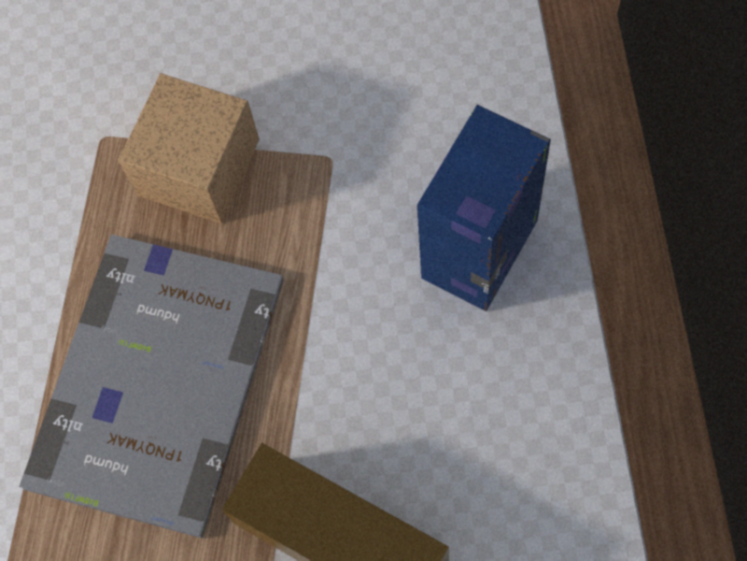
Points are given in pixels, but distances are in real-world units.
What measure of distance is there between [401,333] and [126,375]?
235 millimetres

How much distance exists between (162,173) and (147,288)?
0.339ft

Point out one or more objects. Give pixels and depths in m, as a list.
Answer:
- box (190, 148): 1.096 m
- book (154, 385): 1.091 m

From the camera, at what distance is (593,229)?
6.936 ft

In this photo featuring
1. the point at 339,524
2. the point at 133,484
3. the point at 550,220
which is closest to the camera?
the point at 339,524

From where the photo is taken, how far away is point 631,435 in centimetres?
199.3

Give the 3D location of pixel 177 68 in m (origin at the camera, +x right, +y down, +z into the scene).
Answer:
(-0.182, -0.197, 1.209)

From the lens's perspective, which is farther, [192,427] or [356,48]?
[356,48]

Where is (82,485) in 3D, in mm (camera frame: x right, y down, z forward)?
(-238, 168, 1064)

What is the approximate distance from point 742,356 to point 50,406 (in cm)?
99.6

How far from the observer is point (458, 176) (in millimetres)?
980

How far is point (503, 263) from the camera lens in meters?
1.07

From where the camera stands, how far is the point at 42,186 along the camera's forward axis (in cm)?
117.5

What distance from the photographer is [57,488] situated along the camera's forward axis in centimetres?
106.5

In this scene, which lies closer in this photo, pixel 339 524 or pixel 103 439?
pixel 339 524

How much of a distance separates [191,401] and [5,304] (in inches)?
7.71

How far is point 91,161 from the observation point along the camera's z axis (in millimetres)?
1181

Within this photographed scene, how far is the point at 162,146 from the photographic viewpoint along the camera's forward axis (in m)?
1.10
